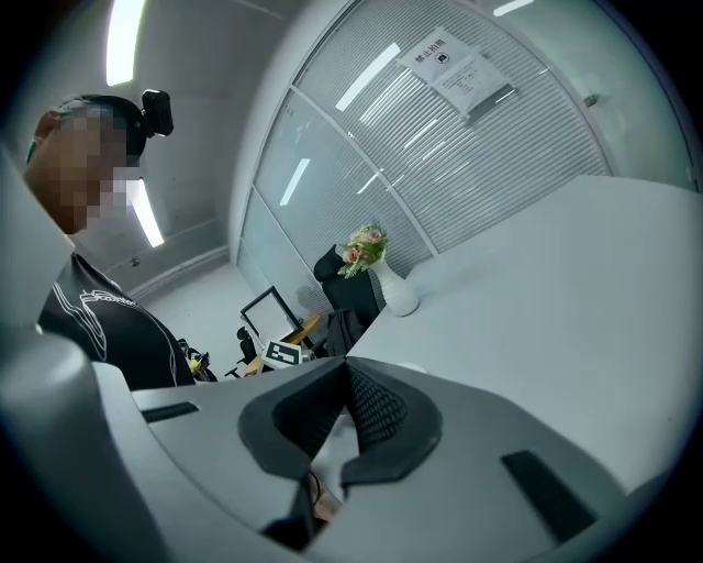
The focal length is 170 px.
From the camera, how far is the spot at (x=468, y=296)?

381mm

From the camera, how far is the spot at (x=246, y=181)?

1698mm

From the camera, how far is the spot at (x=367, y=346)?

514mm

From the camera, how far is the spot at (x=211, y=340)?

2667mm

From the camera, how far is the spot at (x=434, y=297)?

507mm

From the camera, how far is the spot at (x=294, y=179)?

1305mm

